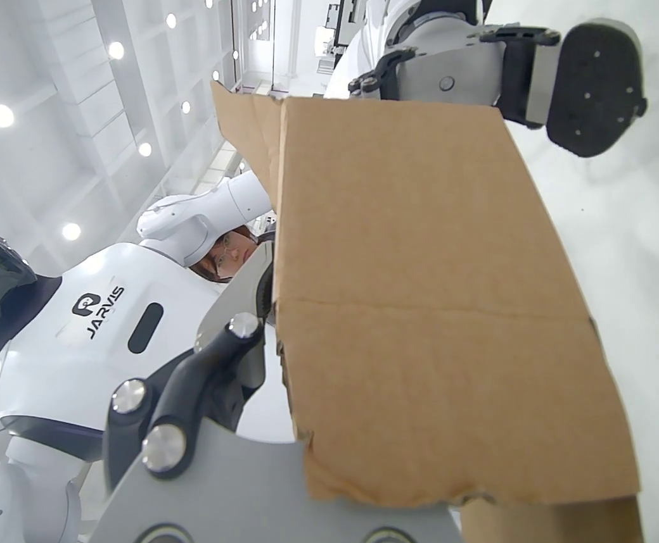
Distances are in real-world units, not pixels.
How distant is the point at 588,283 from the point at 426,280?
0.29 meters

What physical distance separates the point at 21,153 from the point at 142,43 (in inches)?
90.26

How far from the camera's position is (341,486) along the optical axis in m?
0.06

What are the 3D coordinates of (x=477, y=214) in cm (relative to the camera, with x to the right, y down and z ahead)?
(4.3, -1.7, 9.0)

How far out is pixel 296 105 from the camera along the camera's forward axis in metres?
0.11

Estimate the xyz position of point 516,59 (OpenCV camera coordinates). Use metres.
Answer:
(0.098, -0.110, 0.150)

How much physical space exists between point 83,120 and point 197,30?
112.51 inches

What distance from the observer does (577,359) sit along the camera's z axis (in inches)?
2.81

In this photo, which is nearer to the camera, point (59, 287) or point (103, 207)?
point (59, 287)

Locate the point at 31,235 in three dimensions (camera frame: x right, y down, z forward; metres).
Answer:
(-3.710, -0.420, 3.202)

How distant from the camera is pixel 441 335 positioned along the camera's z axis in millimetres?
70

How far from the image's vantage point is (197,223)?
537 millimetres

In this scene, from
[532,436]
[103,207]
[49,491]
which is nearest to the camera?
[532,436]

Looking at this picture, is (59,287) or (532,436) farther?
(59,287)

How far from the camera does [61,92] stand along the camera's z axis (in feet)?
10.33

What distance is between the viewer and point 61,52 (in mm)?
2880

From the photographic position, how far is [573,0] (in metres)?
0.28

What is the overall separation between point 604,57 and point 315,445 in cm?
17.6

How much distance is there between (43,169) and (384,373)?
502.3 centimetres

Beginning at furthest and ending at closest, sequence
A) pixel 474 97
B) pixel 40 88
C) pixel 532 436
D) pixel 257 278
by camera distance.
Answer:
pixel 40 88
pixel 474 97
pixel 257 278
pixel 532 436

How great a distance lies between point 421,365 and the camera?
6.7cm

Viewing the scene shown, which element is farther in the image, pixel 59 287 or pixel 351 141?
pixel 59 287

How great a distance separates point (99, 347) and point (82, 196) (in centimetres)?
471.7
